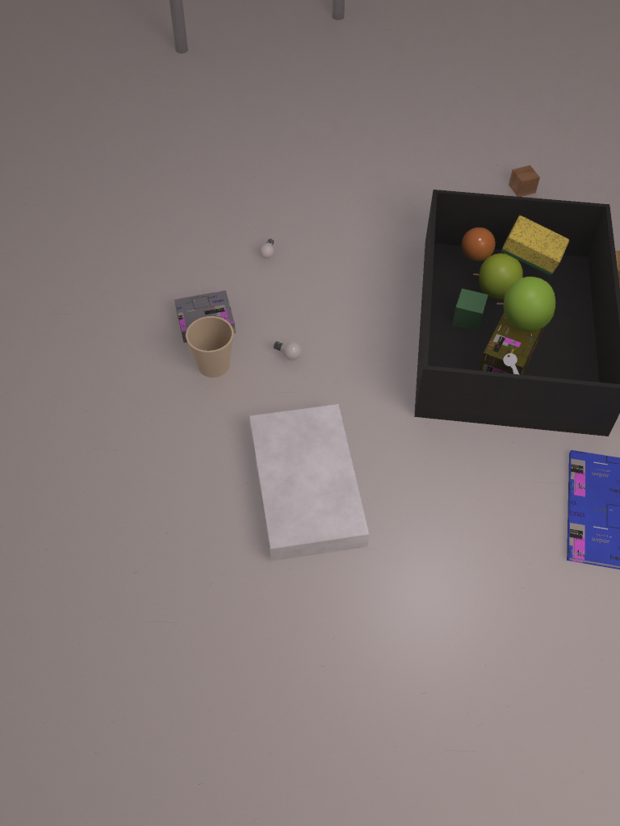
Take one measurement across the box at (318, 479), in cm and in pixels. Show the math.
Real span ≈ 13.7 cm
Opposite edges: (260, 488), (354, 474)
Apparent span = √((354 - 260)² + (488 - 474)²) = 95 px
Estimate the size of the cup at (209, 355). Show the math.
Real span ≈ 9.7 cm
Opposite edges: (209, 316), (209, 377)
Apparent span = 377 - 316 = 61 px
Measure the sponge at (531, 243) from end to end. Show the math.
Real span ≈ 9.5 cm
Opposite edges: (509, 232), (561, 258)
Apparent span = √((561 - 509)² + (258 - 232)²) = 58 px
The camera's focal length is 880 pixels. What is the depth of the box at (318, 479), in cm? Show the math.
Distance from the camera = focal length × real span / apparent span = 880 × 13.7 / 95 = 126.9 cm
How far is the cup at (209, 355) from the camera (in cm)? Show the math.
Distance from the camera = focal length × real span / apparent span = 880 × 9.7 / 61 = 139.9 cm
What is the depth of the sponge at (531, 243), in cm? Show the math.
Distance from the camera = focal length × real span / apparent span = 880 × 9.5 / 58 = 144.1 cm
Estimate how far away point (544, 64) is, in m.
1.948
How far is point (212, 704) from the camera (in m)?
1.114
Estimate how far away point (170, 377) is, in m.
1.423
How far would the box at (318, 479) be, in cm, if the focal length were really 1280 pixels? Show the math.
Distance from the camera = focal length × real span / apparent span = 1280 × 13.7 / 95 = 184.6 cm
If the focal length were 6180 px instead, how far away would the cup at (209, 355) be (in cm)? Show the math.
Distance from the camera = focal length × real span / apparent span = 6180 × 9.7 / 61 = 982.7 cm
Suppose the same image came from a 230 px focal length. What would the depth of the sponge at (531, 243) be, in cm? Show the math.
Distance from the camera = focal length × real span / apparent span = 230 × 9.5 / 58 = 37.7 cm
